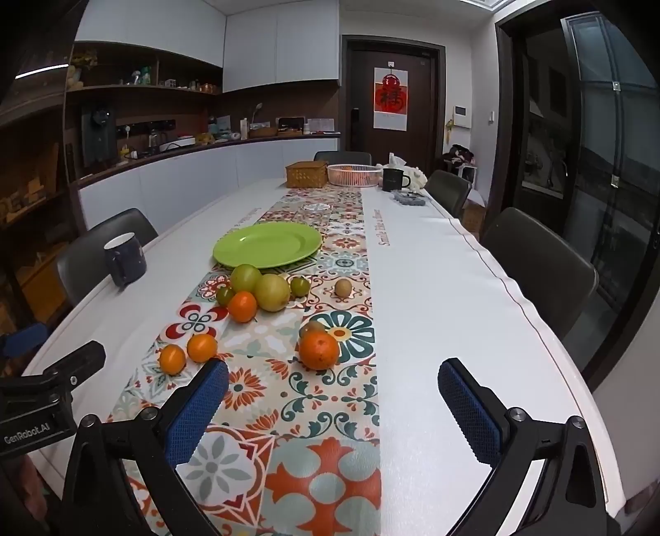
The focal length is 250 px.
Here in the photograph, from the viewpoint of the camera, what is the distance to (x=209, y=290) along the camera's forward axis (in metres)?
0.381

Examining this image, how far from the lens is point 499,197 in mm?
1612

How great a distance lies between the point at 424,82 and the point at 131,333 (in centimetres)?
281.3

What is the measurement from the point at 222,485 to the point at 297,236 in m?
0.476

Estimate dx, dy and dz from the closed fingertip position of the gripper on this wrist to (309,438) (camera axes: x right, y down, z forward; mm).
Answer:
(-22, 98, 63)

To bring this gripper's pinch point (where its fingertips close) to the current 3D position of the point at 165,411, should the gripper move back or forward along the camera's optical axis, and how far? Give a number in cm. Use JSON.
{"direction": "back", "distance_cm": 6.6}

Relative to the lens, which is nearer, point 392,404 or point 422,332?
point 392,404

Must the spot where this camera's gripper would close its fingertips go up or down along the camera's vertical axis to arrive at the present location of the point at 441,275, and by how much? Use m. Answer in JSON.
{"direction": "up", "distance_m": 0.052}

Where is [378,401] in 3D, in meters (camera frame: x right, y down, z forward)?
(0.044, 0.114, 0.226)

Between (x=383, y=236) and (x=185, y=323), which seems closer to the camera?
(x=185, y=323)

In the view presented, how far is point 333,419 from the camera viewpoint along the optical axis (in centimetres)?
21.0

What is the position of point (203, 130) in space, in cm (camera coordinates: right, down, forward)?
(-127.8, -150.4, 192.6)

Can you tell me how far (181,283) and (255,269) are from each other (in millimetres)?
169

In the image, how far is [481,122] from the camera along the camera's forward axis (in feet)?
5.280

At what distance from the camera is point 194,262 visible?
1.531 feet

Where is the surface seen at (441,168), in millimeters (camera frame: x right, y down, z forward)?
(1017, -1092, 2084)

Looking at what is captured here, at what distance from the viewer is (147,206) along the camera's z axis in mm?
1021

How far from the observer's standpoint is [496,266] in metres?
0.456

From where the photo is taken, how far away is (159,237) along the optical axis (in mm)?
601

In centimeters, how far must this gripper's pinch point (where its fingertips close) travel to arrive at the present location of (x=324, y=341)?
12.2

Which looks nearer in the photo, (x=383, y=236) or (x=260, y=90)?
(x=383, y=236)

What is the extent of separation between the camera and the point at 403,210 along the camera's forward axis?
0.760m

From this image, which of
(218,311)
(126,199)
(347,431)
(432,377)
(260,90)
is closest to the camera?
(347,431)

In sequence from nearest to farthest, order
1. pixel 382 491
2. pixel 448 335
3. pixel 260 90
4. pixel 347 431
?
pixel 382 491
pixel 347 431
pixel 448 335
pixel 260 90

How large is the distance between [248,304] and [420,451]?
0.254 meters

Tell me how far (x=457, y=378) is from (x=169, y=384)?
0.921 feet

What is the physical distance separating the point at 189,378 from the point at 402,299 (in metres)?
0.304
